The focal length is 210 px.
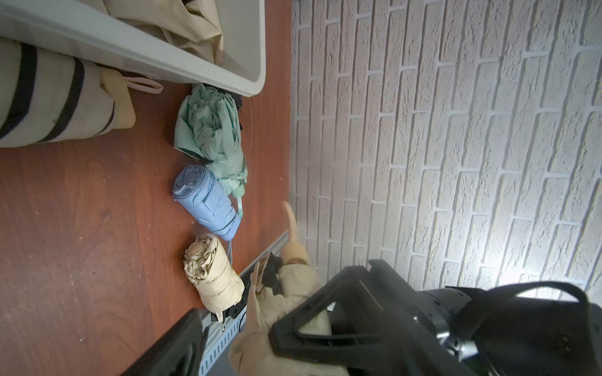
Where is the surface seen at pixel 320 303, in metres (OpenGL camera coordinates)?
(0.013, -0.075, -0.143)

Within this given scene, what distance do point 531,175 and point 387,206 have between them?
35.5 cm

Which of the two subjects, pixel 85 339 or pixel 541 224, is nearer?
pixel 85 339

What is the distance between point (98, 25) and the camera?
0.322ft

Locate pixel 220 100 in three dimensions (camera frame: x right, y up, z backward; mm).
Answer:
(-114, 114, -298)

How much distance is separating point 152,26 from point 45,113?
11.1cm

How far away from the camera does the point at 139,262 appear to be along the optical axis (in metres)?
0.27

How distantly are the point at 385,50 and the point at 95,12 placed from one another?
708 mm

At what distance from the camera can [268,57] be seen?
0.54 m

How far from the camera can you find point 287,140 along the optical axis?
2.289ft

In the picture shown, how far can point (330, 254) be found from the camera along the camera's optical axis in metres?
0.82

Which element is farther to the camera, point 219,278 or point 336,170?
point 336,170

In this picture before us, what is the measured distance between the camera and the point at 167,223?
300mm

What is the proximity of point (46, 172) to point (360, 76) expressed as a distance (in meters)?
0.71

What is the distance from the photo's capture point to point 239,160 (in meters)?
0.36

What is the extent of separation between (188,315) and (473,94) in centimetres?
76.3

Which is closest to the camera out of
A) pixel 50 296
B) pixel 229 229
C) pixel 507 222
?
pixel 50 296

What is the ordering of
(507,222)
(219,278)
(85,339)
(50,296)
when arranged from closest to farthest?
1. (50,296)
2. (85,339)
3. (219,278)
4. (507,222)

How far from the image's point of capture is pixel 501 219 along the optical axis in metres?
0.60

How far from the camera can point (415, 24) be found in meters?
0.60

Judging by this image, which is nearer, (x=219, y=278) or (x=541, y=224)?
(x=219, y=278)

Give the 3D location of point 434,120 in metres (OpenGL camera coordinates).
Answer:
(0.383, 0.179, -0.620)

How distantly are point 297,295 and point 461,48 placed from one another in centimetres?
73.1
